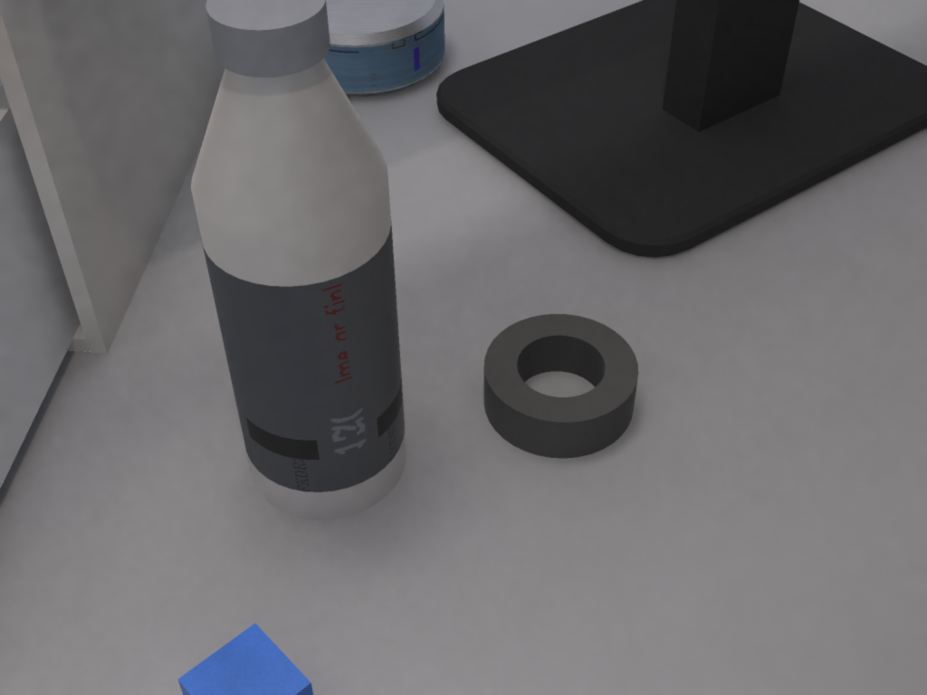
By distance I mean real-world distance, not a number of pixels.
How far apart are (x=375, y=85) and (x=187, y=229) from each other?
131mm

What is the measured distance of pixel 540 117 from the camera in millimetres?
551

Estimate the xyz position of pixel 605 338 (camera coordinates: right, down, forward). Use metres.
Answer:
(0.053, -0.003, 0.426)

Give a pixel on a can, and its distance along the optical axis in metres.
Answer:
(384,43), 0.562 metres

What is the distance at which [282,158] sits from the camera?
0.298m

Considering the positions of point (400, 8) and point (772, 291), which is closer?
point (772, 291)

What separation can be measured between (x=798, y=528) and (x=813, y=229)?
0.168 metres

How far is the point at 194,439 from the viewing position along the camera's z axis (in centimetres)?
41.7

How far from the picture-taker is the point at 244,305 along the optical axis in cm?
32.7

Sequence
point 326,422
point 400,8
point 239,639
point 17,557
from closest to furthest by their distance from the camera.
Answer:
point 239,639
point 326,422
point 17,557
point 400,8

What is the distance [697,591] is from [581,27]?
351 mm

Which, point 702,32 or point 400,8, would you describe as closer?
point 702,32

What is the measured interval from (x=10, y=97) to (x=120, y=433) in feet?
0.408

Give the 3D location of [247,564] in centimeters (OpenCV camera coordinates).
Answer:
(-7.1, 7.1, 37.7)

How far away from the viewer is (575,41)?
0.604m

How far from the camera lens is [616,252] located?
49.2 cm

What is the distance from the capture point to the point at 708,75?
52.0 cm

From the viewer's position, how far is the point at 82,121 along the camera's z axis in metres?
0.414
